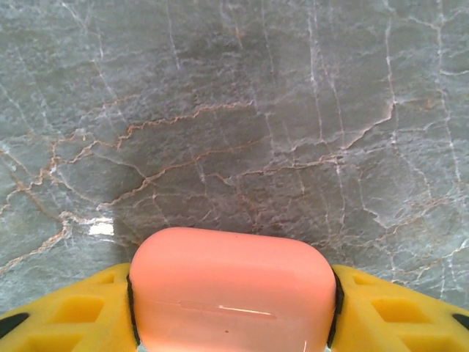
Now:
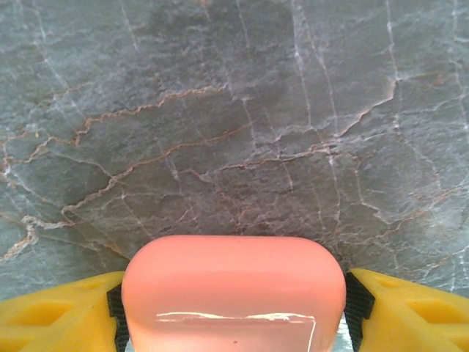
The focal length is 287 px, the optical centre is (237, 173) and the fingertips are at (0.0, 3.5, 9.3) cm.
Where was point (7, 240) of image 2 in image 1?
[43, 233]
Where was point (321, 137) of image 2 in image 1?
[330, 149]
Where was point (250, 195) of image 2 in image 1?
[266, 198]
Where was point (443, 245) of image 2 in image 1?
[434, 249]
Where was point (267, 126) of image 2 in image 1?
[284, 138]
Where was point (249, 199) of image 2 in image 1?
[266, 202]
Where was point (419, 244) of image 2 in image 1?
[413, 247]
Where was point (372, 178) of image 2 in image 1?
[373, 186]
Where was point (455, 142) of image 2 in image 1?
[442, 157]
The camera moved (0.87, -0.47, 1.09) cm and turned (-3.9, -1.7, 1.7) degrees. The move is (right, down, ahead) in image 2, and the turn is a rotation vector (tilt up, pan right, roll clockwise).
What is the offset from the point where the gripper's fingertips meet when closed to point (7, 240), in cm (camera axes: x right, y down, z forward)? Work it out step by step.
In image 1: (43, 233)
Lens distortion: small
Corrected for the turn = (43, 233) rotated by (3.9, 1.7, -1.7) degrees = (59, 217)
Parallax in x = 59 - 7 = 52 px
Pixels from centre = 59 - 237 = -178 px
Depth = (focal length · move right - pixels from centre · move ahead) / parallax = (287 · 0.87 - (-178) · 1.09) / 52 = (249.69 - (-194.02)) / 52 = 443.71 / 52 = 8.5 cm
Right of the camera = (x - centre x) · depth / focal length = (7 - 237) · 8.5 / 287 = -6.8 cm
Down from the camera = (y - centre y) · depth / focal length = (240 - 173) · 8.5 / 287 = 2.0 cm
Offset = (right, down, depth) - fingertips = (-6.8, 2.0, 8.5) - (0.0, 3.5, 9.3) = (-6.8, -1.5, -0.8) cm
Between the fingers? no
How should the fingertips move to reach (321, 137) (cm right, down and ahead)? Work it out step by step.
In image 1: (330, 149)
Lens distortion: small
Corrected for the turn = (330, 149) rotated by (3.9, 1.7, -1.7) degrees = (339, 126)
Parallax in x = 339 - 321 = 18 px
Pixels from centre = 339 - 237 = 102 px
Depth = (focal length · move right - pixels from centre · move ahead) / parallax = (287 · 0.87 - 102 · 1.09) / 18 = (249.69 - 111.18) / 18 = 138.51 / 18 = 7.7 cm
Right of the camera = (x - centre x) · depth / focal length = (321 - 237) · 7.7 / 287 = 2.3 cm
Down from the camera = (y - centre y) · depth / focal length = (137 - 173) · 7.7 / 287 = -1.0 cm
Offset = (right, down, depth) - fingertips = (2.3, -1.0, 7.7) - (0.0, 3.5, 9.3) = (2.3, -4.5, -1.6) cm
Between the fingers? no
